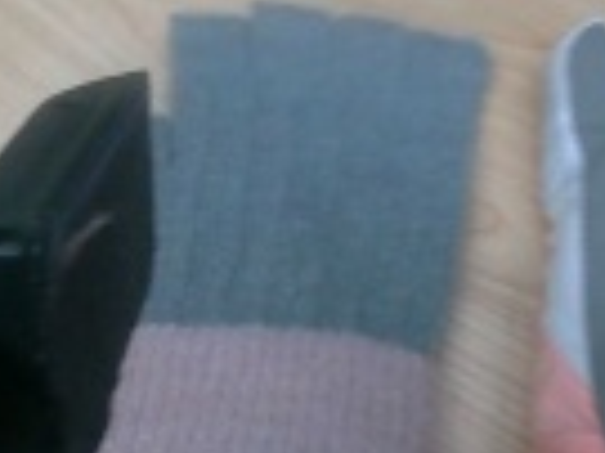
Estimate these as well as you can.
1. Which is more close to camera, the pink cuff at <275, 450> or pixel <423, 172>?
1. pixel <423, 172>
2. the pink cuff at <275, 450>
2.
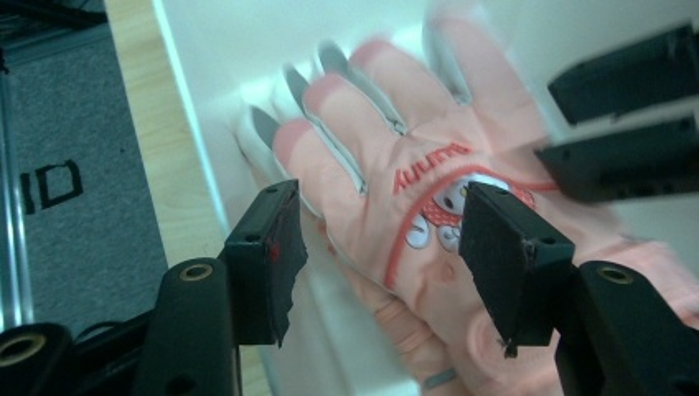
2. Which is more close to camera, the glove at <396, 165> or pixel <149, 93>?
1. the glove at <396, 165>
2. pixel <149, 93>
1.
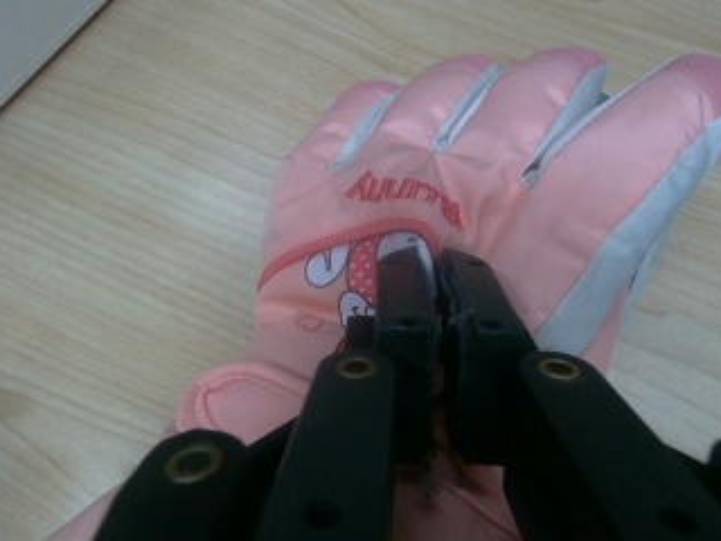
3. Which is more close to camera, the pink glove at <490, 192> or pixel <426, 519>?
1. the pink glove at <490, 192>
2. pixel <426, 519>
2.
